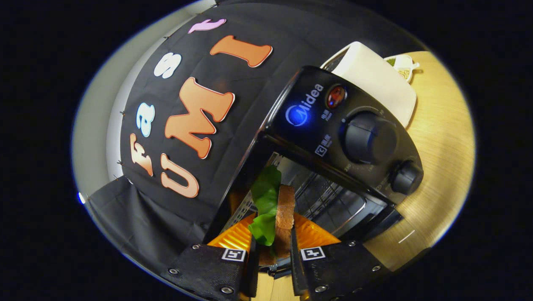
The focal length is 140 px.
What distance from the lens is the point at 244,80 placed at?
468 mm

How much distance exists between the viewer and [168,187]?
2.267 ft

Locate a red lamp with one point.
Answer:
(336, 96)

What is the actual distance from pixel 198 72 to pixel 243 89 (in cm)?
25.4

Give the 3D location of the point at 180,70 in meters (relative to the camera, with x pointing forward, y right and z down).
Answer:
(0.475, -0.430, -0.455)

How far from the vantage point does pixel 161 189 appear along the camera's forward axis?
27.48 inches

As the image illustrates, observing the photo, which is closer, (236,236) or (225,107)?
(236,236)

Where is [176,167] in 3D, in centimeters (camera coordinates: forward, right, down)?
(63.0, -48.7, 9.6)

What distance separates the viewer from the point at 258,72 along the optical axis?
0.45 meters

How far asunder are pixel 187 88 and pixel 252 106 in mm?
338

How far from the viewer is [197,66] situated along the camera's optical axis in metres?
0.46

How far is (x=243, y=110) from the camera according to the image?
503 millimetres

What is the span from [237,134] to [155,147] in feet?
1.78

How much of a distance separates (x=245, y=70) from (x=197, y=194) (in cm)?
73.9

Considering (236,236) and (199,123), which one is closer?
(236,236)

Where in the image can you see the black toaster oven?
(308, 116)

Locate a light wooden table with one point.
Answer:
(441,137)

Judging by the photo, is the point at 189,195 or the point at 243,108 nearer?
the point at 243,108

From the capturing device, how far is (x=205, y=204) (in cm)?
69.0

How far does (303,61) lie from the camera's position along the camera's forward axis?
1.372 ft
